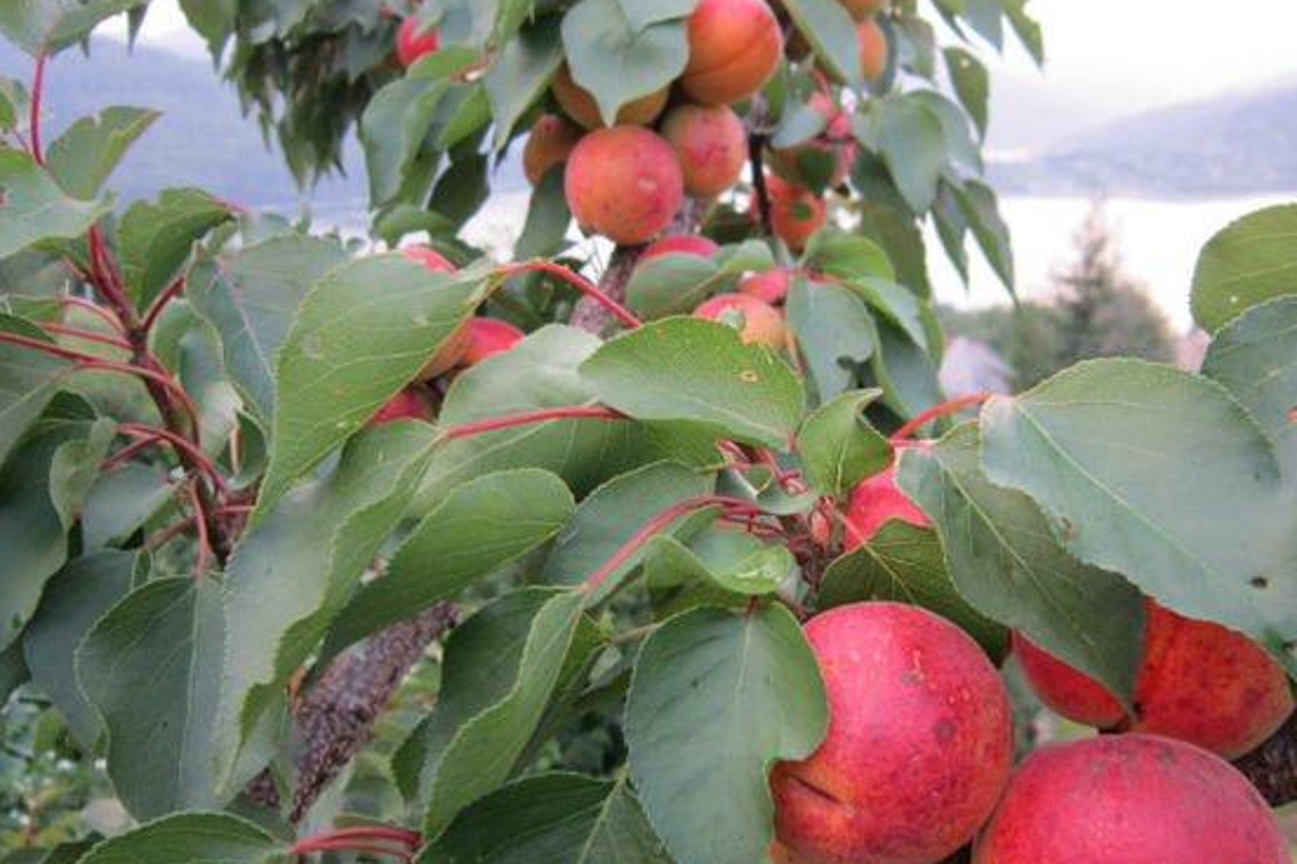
[INFO] Euclidean distance the red leaf stem @ (940, 410) to the green leaf @ (1166, 500): 0.047 metres.
